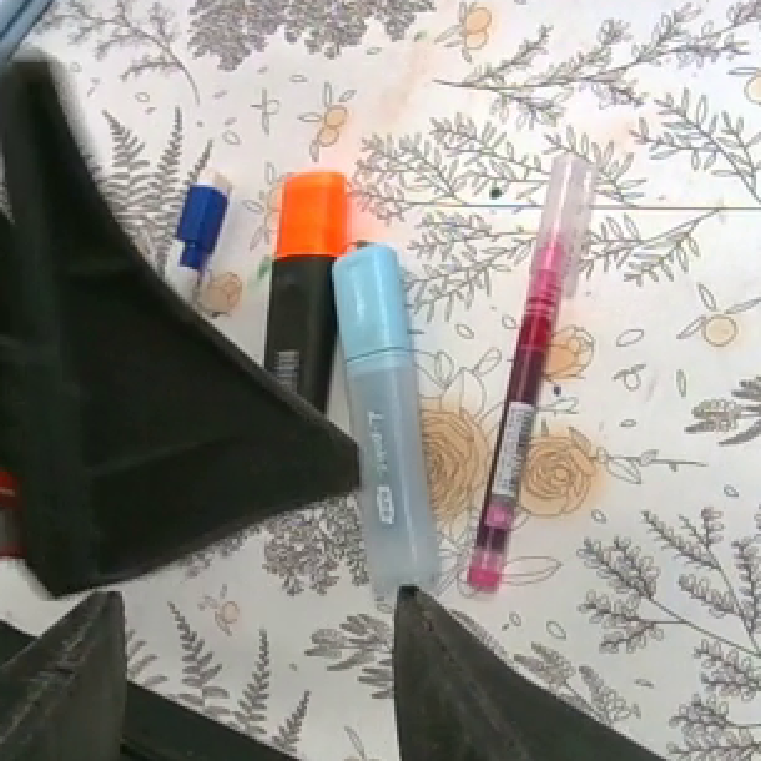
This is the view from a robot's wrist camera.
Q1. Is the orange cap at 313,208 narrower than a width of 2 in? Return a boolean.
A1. True

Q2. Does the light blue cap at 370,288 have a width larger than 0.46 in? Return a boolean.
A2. True

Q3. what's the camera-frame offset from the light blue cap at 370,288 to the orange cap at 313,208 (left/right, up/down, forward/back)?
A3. 0.7 in left, 1.3 in up, 0.9 in forward

